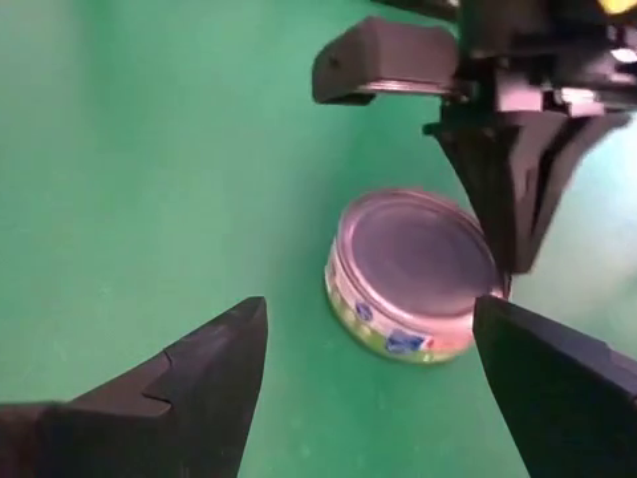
Q: left or right to line up w/ the plain silver lid at column 414, row 284?
A: I'm going with right.
Q: Would moving the gripper 3 cm in its pointing direction leave it still before the plain silver lid at column 414, row 284? Write 1 for yes and 0 for no.
A: 1
